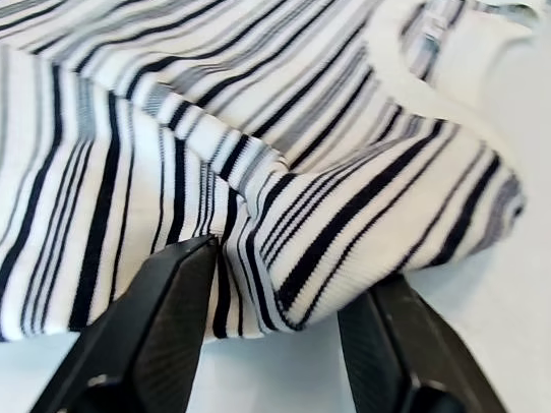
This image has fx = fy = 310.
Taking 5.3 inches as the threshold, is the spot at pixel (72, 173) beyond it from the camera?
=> nope
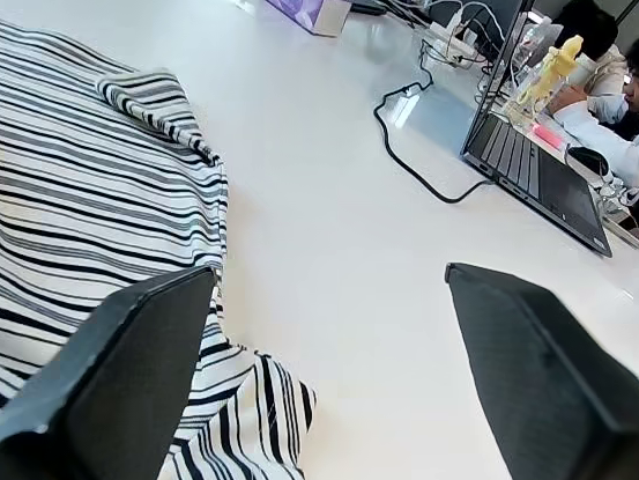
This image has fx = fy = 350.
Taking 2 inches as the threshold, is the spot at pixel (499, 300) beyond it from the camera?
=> yep
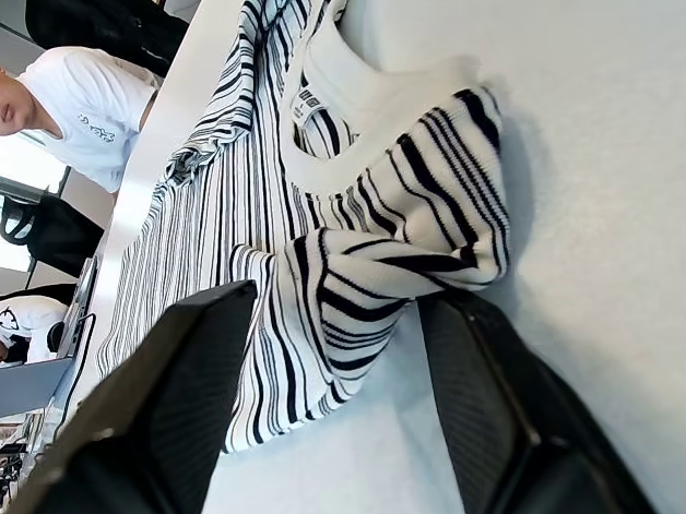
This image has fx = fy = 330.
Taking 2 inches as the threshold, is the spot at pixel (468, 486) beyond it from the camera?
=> yep
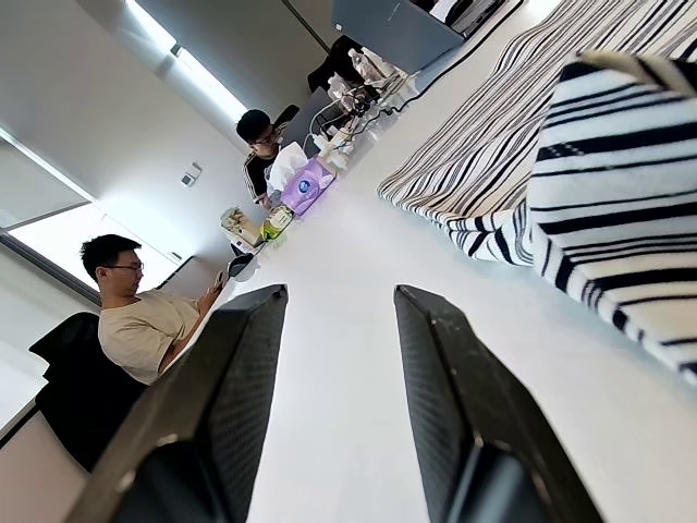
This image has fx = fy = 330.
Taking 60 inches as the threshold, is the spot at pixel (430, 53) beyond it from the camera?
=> nope
